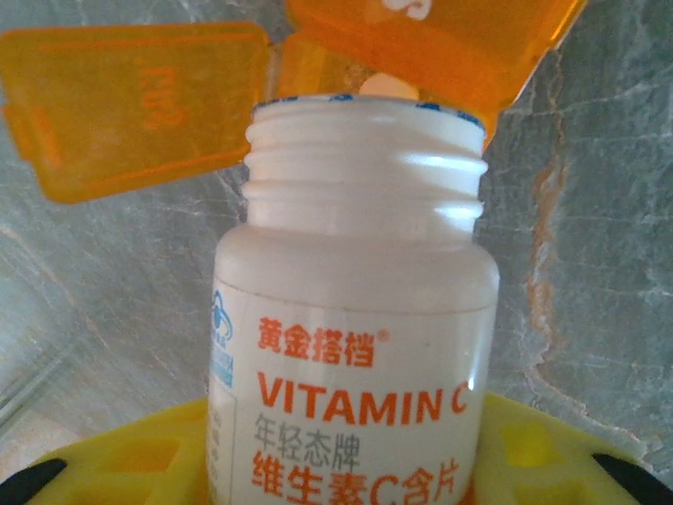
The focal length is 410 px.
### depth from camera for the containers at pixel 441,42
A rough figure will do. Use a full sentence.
The distance between the lens and the containers at pixel 441,42 is 59 mm.

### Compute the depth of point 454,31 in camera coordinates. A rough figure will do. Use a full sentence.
Relative to the camera, point 454,31 sits at a depth of 58 mm.

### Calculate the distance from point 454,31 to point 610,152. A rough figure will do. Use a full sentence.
The distance separating point 454,31 and point 610,152 is roughly 46 mm.

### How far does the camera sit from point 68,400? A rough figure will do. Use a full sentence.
In camera coordinates, point 68,400 has a depth of 445 mm.

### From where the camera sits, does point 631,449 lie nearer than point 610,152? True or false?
false

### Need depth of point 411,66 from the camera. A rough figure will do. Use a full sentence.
Along the camera's viewing axis, point 411,66 is 63 mm out.

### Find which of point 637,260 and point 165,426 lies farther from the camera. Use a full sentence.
Between point 165,426 and point 637,260, the one that lies farther from the camera is point 637,260.

